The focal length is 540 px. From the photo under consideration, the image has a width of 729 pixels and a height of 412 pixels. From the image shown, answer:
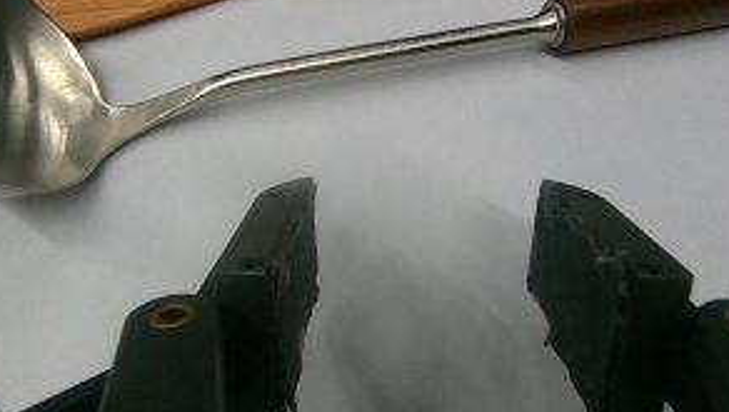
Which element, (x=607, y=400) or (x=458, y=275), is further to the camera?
(x=458, y=275)

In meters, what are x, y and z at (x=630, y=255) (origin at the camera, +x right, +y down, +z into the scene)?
(0.035, 0.007, 0.071)

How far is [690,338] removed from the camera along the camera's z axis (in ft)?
0.22

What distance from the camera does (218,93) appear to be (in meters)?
0.15

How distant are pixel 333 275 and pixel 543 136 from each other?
0.07 meters

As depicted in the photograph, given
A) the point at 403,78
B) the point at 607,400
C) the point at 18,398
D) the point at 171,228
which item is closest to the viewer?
the point at 607,400

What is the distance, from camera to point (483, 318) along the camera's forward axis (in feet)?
0.39

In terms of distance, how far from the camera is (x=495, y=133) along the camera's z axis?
5.89 inches

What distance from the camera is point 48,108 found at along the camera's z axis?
0.14 meters

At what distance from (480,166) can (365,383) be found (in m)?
0.06

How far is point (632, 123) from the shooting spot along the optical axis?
151 mm

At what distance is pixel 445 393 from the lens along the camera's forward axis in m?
0.11

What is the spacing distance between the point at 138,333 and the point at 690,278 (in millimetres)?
68

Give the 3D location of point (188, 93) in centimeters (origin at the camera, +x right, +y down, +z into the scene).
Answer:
(-4.9, -3.2, 15.3)

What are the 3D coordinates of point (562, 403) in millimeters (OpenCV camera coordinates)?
(40, 40, 109)

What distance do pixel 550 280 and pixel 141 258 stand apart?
93mm

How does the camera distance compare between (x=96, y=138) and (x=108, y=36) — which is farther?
(x=108, y=36)

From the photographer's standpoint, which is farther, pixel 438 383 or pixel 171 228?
pixel 171 228

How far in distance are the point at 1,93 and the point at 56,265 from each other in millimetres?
46

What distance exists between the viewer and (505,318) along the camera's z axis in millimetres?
120

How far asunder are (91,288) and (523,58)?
0.14m

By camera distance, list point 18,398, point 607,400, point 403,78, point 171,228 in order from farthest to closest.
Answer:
point 403,78, point 171,228, point 18,398, point 607,400

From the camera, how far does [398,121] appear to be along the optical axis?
0.15 metres
